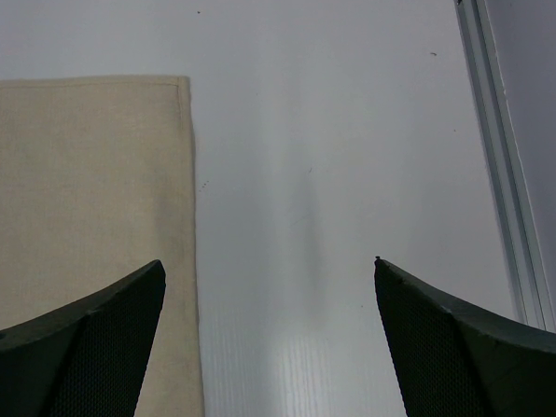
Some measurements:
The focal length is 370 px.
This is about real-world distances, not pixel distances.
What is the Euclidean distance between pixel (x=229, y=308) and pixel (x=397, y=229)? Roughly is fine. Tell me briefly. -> 18cm or so.
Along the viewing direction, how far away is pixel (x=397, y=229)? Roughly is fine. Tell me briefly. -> The depth is 35cm.
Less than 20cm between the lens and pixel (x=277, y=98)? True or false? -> False.
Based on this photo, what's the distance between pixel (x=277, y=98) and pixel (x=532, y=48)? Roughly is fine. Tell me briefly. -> roughly 28cm
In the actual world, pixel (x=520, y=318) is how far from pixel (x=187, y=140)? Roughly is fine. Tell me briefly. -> Close to 36cm.
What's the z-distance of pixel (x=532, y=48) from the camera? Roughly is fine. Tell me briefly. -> I'd estimate 39cm.
